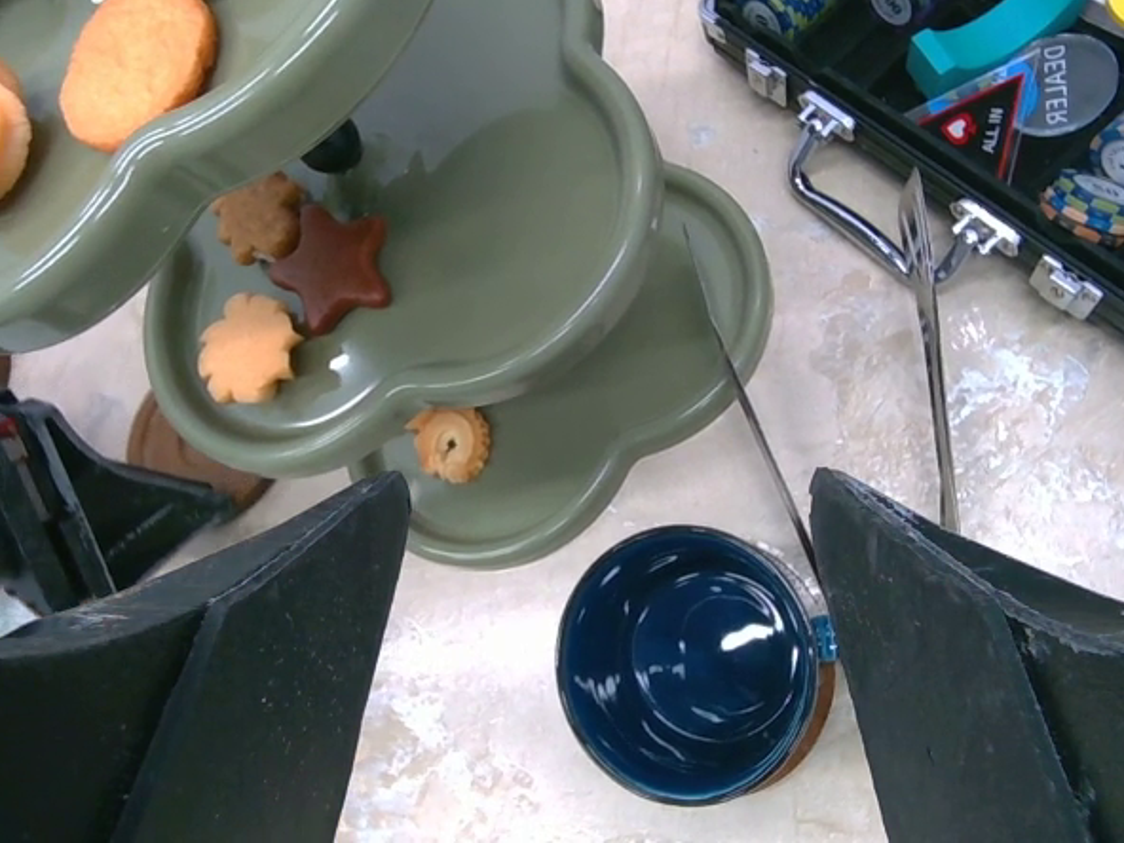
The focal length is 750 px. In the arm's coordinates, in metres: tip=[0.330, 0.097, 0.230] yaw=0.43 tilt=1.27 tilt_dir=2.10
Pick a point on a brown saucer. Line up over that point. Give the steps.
Brown saucer: at (160, 449)
Spot straight below the gripper: (741, 599)
Offset right in the picture ≈ -0.340 m
Offset up in the picture ≈ 0.095 m
Picture right, in the arm's axes = (cos(yaw), sin(yaw)) = (cos(0.43), sin(0.43)) = (0.909, 0.417)
Picture up, in the arm's axes = (-sin(yaw), cos(yaw)) = (-0.417, 0.909)
Move = offset right × picture right + offset up × picture up = -0.340 × (0.909, 0.417) + 0.095 × (-0.417, 0.909) = (-0.349, -0.055) m
Goal = tip + move = (0.330, 0.097) + (-0.349, -0.055) = (-0.019, 0.042) m
Distance to move = √((-0.349)² + (-0.055)²) = 0.353 m
Lined up already (within 0.02 m)? 0.353 ≥ 0.02, so no
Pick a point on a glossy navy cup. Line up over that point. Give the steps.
Glossy navy cup: at (692, 644)
Spot straight below the gripper: (741, 599)
Offset right in the picture ≈ -0.023 m
Offset up in the picture ≈ -0.018 m
Picture right, in the arm's axes = (cos(yaw), sin(yaw)) = (cos(0.43), sin(0.43)) = (0.909, 0.417)
Picture up, in the arm's axes = (-sin(yaw), cos(yaw)) = (-0.417, 0.909)
Move = offset right × picture right + offset up × picture up = -0.023 × (0.909, 0.417) + (-0.018) × (-0.417, 0.909) = (-0.013, -0.026) m
Goal = tip + move = (0.330, 0.097) + (-0.013, -0.026) = (0.317, 0.071) m
Distance to move = √((-0.013)² + (-0.026)²) = 0.029 m
Lined up already (within 0.02 m)? 0.029 ≥ 0.02, so no
